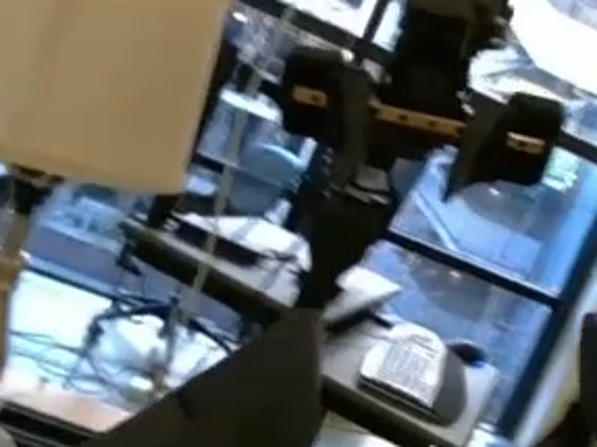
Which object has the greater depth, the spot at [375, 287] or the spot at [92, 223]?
the spot at [92, 223]
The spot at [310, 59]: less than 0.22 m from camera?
no
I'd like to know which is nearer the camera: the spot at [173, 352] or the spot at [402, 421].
the spot at [402, 421]
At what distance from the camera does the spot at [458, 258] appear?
approximately 3.66 m
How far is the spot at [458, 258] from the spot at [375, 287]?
approximately 2.13 m
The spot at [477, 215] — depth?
approximately 3.64 m
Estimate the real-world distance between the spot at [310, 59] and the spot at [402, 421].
approximately 0.84 m
